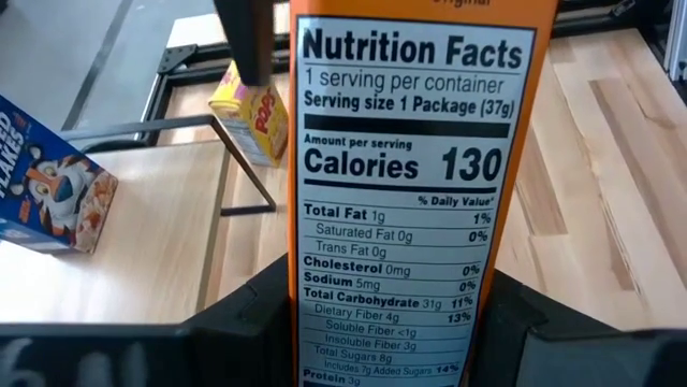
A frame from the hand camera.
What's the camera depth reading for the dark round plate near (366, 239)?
I can't answer that: there isn't a dark round plate in the photo.
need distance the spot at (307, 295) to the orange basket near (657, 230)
I can't answer that: there isn't an orange basket in the photo.
